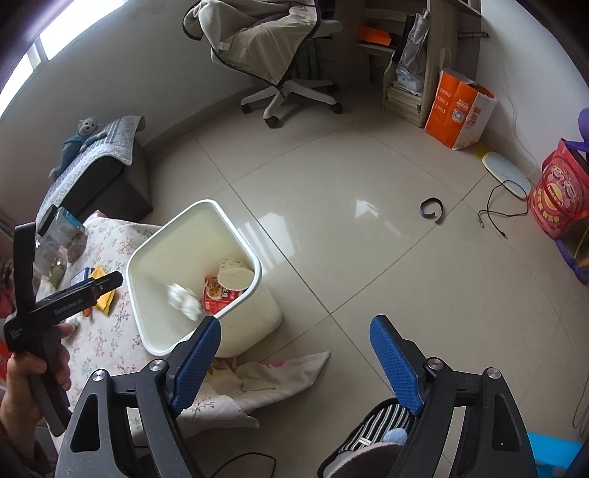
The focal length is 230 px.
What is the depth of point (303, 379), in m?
0.42
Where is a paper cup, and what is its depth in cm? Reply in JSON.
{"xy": [234, 276], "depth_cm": 46.7}
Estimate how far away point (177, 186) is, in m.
0.87
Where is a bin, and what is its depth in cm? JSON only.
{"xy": [184, 253], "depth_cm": 43.1}
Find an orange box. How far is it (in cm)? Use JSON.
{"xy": [463, 107], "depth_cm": 55.4}
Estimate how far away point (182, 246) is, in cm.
41.6
